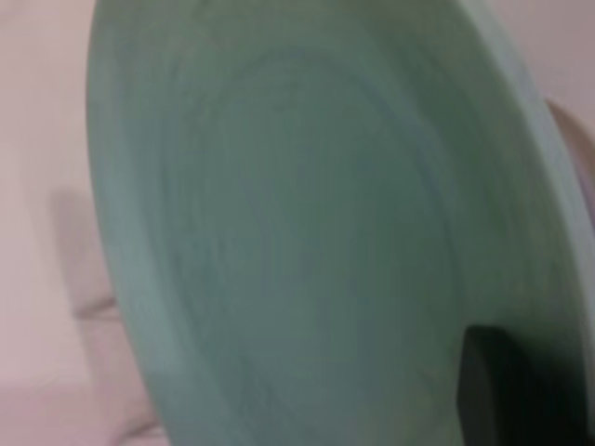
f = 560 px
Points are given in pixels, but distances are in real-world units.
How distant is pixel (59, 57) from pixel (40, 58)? Approximately 1.2 centimetres.
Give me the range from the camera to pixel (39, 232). Approximately 36.6 centimetres.
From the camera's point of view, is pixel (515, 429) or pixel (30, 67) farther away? Pixel (30, 67).
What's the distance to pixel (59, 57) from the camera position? Approximately 39.8 centimetres.
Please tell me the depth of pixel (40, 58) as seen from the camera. Approximately 39.1 centimetres.
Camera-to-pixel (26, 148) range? Approximately 37.4 centimetres.
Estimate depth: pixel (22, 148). Approximately 37.3 centimetres.
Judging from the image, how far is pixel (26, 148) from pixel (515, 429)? Approximately 36.4 centimetres.
